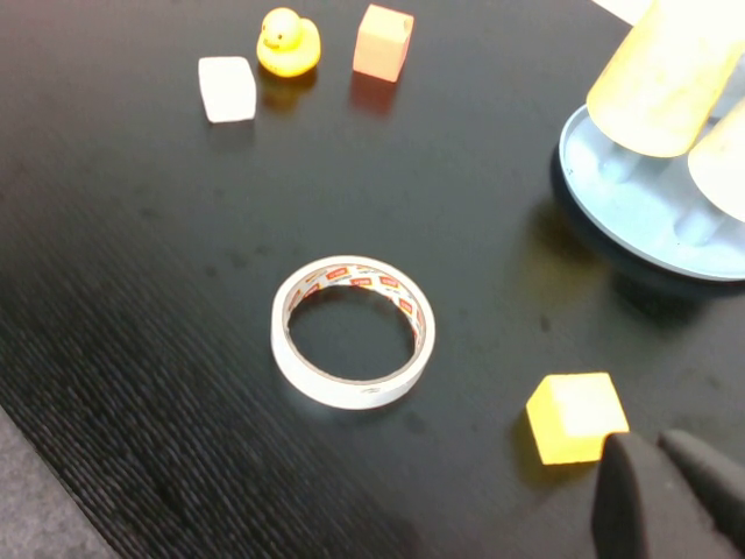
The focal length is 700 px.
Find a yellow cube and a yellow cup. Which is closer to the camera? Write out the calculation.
Yellow cube: pixel (575, 417), depth ~ 34.3 cm
Yellow cup: pixel (724, 172), depth ~ 40.6 cm
Compare the depths: 34.3 < 40.6
Closer to the camera: yellow cube
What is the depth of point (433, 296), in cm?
41.1
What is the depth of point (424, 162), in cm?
47.3
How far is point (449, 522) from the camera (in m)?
0.336
